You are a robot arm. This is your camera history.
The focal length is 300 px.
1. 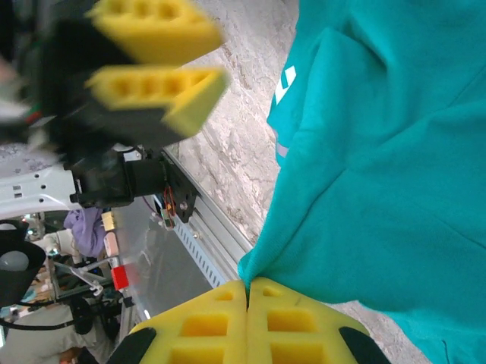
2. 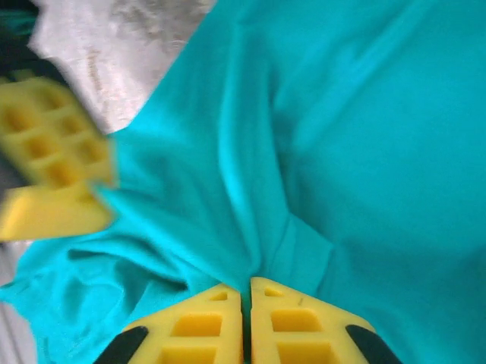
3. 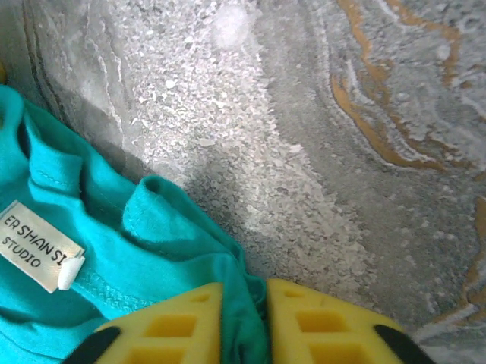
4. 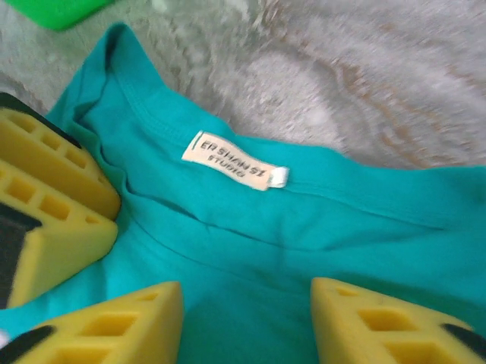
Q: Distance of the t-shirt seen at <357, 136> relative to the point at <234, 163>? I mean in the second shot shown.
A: 2.7 inches.
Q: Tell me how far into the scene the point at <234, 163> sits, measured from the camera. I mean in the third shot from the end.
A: 6.6 inches.
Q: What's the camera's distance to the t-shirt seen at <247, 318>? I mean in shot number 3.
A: 3.1 inches.
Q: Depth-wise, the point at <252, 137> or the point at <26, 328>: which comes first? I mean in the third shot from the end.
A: The point at <252, 137>.
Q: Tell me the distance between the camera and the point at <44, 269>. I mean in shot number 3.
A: 3.8 inches.
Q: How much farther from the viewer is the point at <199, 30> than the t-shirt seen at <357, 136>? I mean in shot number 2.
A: 3.7 inches.
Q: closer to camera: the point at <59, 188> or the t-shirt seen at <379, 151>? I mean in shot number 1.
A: The t-shirt seen at <379, 151>.
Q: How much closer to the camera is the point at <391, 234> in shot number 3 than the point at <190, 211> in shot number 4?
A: 2.0 inches.
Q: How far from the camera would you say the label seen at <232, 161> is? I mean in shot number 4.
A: 5.2 inches.
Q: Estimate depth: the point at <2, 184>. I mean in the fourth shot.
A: 3.7 inches.
